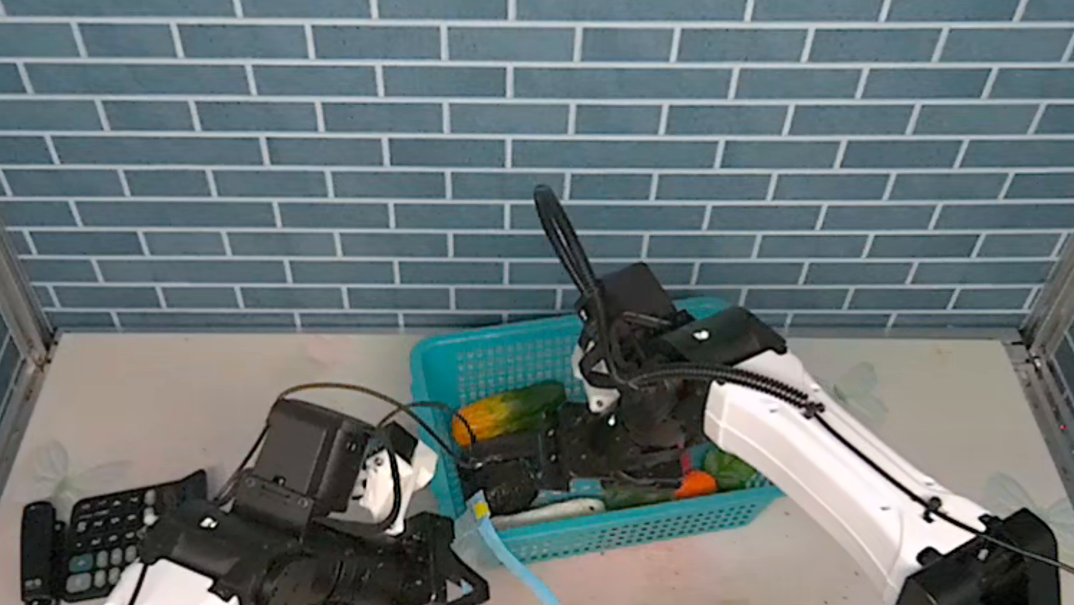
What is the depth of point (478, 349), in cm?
110.3
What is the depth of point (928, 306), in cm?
125.1
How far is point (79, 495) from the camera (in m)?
1.082
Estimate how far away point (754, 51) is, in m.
0.996
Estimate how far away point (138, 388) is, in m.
1.195
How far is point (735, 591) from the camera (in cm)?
104.3
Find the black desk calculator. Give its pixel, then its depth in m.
(98, 523), 1.048 m
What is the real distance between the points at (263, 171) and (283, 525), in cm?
57.4
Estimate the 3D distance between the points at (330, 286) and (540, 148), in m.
0.303
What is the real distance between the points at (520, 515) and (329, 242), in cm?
38.9
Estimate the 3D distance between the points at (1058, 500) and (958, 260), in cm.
28.8
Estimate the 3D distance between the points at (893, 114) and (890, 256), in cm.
19.1
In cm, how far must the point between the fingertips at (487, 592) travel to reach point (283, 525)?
21.2
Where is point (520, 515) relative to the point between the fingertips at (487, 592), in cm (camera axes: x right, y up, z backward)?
2.9, 4.0, -22.3
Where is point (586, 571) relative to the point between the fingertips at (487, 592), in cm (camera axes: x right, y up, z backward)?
9.3, -1.4, -22.2
